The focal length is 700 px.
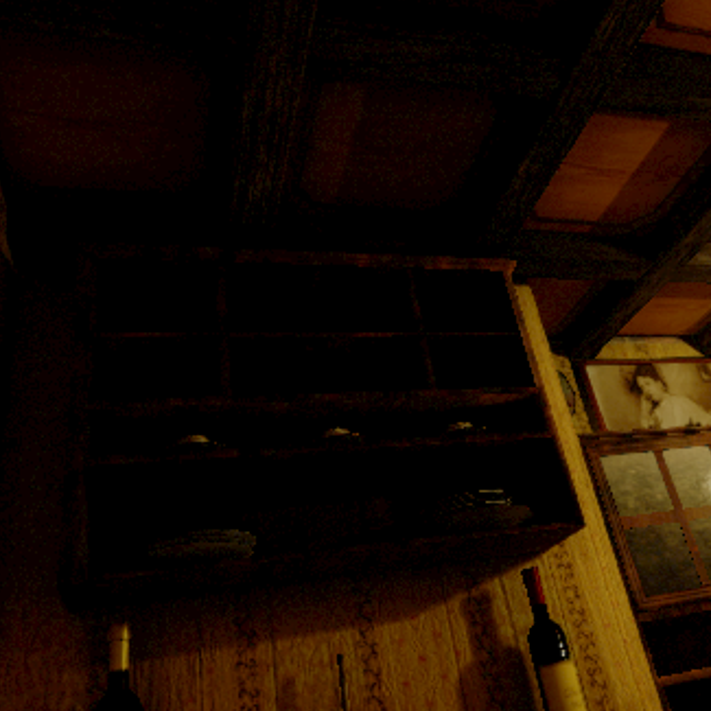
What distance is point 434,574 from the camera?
212 centimetres

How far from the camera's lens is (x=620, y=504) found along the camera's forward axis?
249cm

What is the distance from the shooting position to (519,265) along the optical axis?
2635 millimetres

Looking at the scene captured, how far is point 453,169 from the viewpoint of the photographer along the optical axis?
2291 mm

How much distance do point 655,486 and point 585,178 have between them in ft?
3.87

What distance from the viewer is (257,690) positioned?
1872mm

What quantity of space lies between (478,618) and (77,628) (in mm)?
1084

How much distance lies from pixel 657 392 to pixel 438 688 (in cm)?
205

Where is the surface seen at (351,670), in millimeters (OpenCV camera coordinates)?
(2, 855, 1938)

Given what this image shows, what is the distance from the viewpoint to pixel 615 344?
349 cm

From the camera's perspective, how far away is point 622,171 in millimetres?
2397

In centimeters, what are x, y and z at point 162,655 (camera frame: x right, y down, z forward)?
(-48, 76, 187)

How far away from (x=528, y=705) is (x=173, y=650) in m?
0.99

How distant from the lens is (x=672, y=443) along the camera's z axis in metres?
2.64

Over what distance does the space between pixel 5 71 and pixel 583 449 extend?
2164 mm

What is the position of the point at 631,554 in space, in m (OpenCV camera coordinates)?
(0.98, 0.70, 2.39)

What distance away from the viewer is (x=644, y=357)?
3.49 metres
